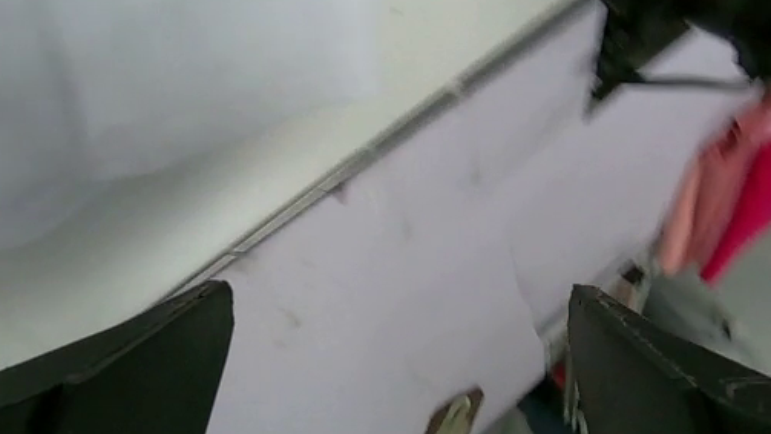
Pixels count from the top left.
How far forward, along the gripper's axis, is the white cloth at pixel (149, 8) from the tips of the jaws? Reply in plain English.
The axial distance from the jaws to the white cloth at pixel (149, 8) is 12.0 centimeters.
The white cloth at pixel (149, 8) sits on which side of the fingers, left or right? Reply in plain English.
To reach the white cloth at pixel (149, 8), the hand has to go left.
